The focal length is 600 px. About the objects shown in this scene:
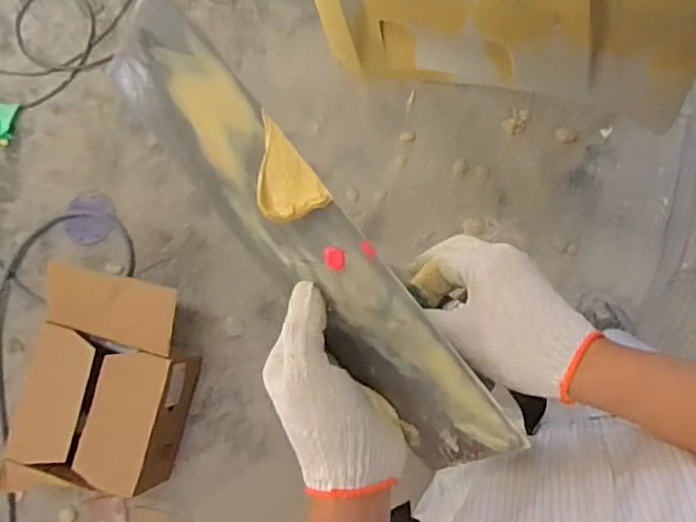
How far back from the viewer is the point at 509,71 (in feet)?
2.44

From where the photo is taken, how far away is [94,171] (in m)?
1.74

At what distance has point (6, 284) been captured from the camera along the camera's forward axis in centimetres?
169.2

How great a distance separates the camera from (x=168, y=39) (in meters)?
0.35

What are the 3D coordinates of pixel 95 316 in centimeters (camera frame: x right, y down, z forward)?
(-57.5, 12.6, 150.9)

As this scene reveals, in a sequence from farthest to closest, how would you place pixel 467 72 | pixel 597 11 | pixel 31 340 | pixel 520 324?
pixel 31 340 → pixel 467 72 → pixel 597 11 → pixel 520 324

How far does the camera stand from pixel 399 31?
72.7 cm

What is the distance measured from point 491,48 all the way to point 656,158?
0.83m

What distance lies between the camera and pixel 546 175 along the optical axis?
4.703ft

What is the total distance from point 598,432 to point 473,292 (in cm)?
14.4

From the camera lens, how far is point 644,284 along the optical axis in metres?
1.35

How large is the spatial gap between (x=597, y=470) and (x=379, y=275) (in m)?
0.19

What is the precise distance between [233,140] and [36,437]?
1337 millimetres

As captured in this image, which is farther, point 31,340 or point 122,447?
point 31,340

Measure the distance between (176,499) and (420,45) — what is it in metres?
1.28

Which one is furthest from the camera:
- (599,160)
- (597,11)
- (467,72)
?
(599,160)

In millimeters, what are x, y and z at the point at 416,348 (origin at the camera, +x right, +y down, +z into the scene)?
(43, 52, 367)

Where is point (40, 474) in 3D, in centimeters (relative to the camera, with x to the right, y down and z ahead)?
(-67.3, 47.2, 148.6)

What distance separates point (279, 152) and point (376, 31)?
1.492 feet

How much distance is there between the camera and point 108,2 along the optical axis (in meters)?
1.69

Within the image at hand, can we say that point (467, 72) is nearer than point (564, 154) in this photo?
Yes

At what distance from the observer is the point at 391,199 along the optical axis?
1509 mm

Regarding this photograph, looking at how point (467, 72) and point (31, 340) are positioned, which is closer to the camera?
point (467, 72)
